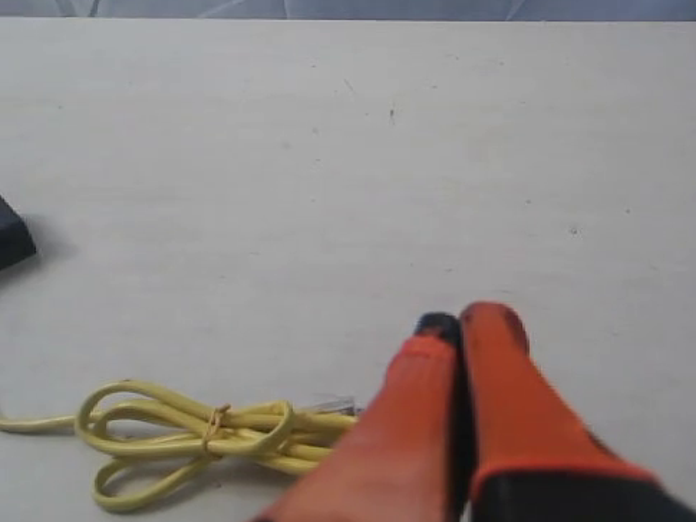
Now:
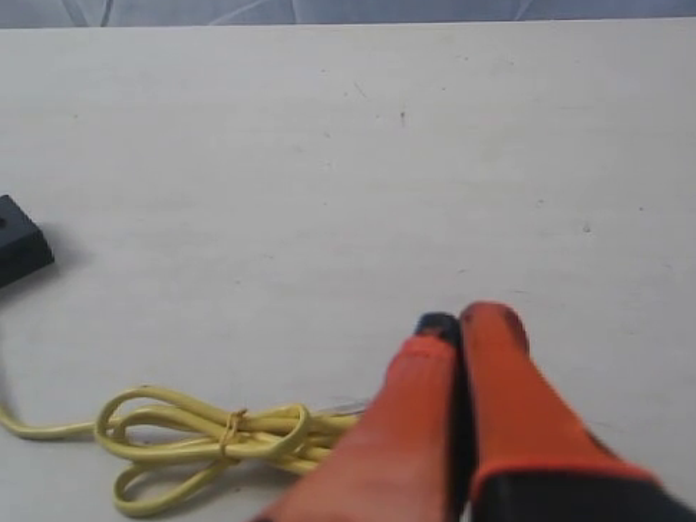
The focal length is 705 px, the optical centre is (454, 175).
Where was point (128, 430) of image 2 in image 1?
[109, 425]
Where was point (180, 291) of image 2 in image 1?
[164, 285]
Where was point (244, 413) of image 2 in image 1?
[227, 409]
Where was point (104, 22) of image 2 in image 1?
[92, 11]
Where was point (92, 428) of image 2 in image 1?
[73, 421]
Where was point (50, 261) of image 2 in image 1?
[33, 253]
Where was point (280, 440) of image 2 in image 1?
[264, 437]
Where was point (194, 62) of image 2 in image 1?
[183, 55]
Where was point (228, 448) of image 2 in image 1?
[211, 443]
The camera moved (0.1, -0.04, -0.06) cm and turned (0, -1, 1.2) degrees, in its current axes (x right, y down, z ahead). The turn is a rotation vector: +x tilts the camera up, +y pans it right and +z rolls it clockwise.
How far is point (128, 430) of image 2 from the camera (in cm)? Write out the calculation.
Same point in image 1: (109, 425)
Lens distortion: small
With the camera's turn undone = (109, 425) rotated by (0, 1, -1.2) degrees = (129, 430)
Parallax in x = 129 - 128 = 1 px, too small to triangulate
Depth by eye: about 31.2 cm
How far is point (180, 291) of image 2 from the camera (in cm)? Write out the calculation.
Same point in image 1: (164, 285)
Lens distortion: small
With the camera's turn undone = (164, 285) rotated by (0, 1, -1.2) degrees = (181, 290)
Parallax in x = 181 - 180 = 1 px, too small to triangulate
Depth by eye: about 38.3 cm
